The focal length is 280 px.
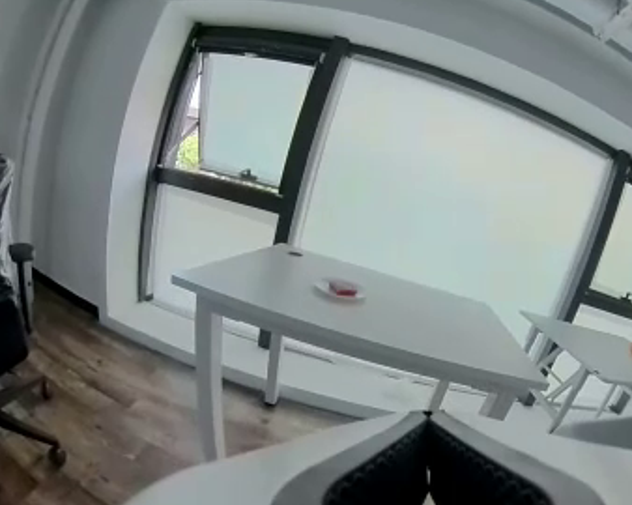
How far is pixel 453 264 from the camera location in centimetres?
134.8

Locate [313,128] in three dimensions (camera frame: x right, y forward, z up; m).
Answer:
(-0.037, 1.379, 0.604)

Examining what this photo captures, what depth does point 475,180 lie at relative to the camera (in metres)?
1.250

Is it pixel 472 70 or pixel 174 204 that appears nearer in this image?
pixel 472 70

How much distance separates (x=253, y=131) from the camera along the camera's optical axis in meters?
1.656

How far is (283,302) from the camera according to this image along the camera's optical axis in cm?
66.3

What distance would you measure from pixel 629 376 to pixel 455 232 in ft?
3.440

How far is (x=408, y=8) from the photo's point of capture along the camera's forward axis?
0.941 m

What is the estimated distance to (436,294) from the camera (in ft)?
3.146

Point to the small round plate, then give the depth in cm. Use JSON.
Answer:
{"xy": [341, 287], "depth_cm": 81.4}

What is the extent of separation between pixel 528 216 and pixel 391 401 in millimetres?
1261

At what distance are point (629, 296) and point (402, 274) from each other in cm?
152.0

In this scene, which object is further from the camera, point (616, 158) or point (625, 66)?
point (616, 158)

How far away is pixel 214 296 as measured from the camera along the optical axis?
25.84 inches

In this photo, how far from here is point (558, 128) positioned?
3.383 feet

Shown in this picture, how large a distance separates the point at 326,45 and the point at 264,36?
0.355m

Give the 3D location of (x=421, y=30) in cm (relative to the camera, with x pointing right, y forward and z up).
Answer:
(34.7, 93.9, 91.2)

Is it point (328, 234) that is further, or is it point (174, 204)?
point (174, 204)
